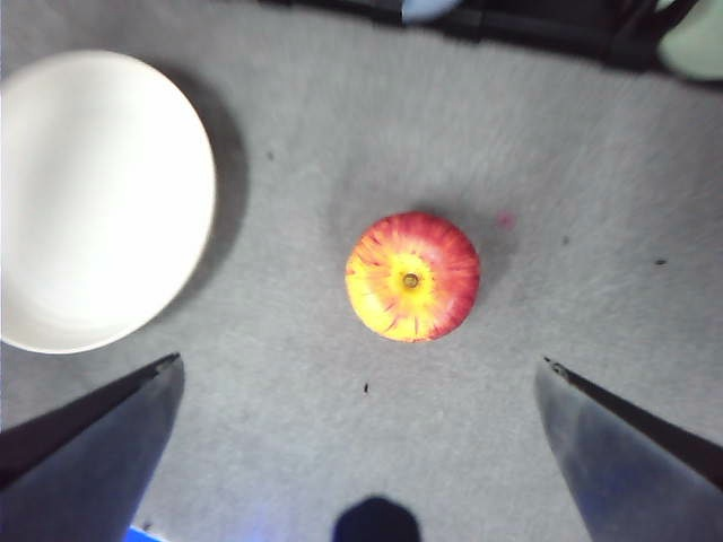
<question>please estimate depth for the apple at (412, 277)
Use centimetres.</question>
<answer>Around 25 cm.</answer>
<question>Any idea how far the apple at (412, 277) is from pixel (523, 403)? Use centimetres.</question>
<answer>Around 11 cm.</answer>
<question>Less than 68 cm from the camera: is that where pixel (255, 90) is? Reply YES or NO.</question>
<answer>YES.</answer>
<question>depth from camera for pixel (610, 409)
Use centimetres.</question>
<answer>Around 10 cm.</answer>
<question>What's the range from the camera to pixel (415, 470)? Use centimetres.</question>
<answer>Around 30 cm.</answer>
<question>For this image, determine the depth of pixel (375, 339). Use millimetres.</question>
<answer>Around 313 mm.</answer>
